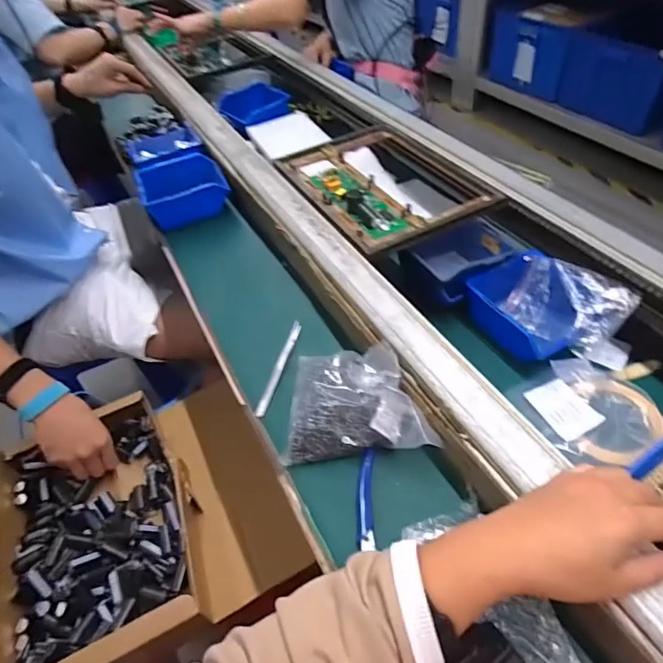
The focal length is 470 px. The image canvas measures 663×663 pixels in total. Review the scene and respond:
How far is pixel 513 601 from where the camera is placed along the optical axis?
0.351 m

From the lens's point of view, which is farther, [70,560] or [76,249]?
[76,249]

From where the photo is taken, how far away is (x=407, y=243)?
0.618 meters

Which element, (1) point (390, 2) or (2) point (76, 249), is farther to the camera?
(1) point (390, 2)

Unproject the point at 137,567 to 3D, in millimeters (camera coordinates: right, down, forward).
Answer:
(-249, 303, 600)

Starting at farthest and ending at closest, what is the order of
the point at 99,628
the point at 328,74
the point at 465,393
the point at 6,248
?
1. the point at 328,74
2. the point at 6,248
3. the point at 99,628
4. the point at 465,393

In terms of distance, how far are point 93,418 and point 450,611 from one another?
55.5cm

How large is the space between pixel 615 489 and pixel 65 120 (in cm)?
123.6

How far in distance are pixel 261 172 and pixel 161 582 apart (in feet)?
1.936

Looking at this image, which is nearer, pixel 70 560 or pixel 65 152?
pixel 70 560

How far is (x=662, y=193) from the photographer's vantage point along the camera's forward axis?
2.146 metres

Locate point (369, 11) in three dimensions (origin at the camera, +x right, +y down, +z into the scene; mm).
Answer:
(98, -826, 1208)

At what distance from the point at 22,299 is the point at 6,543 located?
0.387 meters

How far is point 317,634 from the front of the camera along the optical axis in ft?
0.960

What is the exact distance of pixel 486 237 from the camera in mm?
660

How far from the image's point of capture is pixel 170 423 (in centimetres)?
72.8

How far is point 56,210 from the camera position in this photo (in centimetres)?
81.2

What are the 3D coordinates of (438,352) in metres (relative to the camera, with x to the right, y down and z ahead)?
(0.103, 0.020, 0.450)

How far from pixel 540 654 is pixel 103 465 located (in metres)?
0.587

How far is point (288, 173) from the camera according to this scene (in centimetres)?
73.9

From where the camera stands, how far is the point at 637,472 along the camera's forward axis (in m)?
0.434

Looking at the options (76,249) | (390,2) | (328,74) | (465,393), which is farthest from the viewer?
(390,2)

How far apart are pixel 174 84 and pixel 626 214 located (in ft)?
6.008
